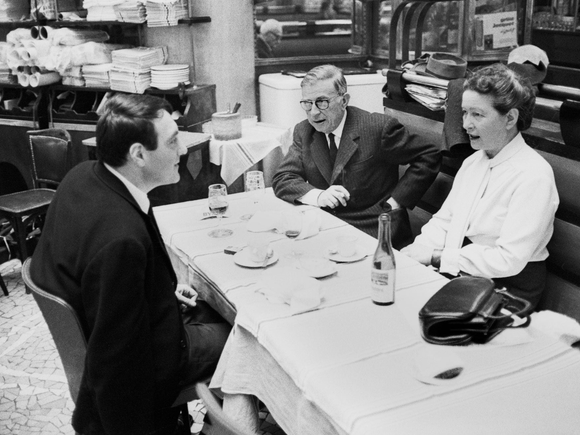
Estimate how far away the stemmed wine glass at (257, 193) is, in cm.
320.9
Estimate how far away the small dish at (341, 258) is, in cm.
226.8
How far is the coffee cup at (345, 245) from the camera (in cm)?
230.5
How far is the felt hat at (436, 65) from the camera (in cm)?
326.2
